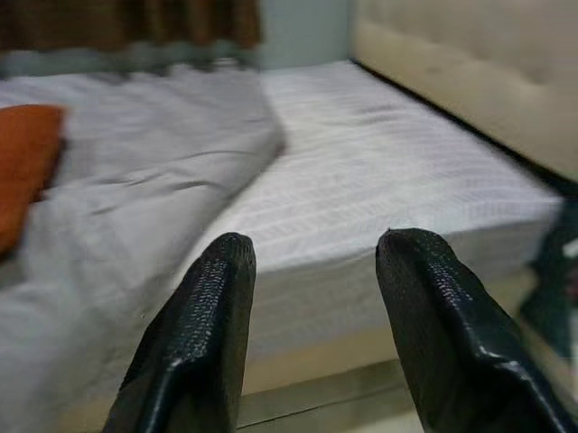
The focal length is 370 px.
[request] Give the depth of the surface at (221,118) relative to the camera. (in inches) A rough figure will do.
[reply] 36 inches
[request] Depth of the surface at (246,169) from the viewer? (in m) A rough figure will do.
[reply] 0.68 metres
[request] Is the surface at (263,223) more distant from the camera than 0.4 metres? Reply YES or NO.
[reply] YES
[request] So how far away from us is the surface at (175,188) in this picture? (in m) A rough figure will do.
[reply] 0.60 metres
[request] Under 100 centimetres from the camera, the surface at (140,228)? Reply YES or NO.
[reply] YES
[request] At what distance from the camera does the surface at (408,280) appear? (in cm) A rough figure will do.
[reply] 8 centimetres
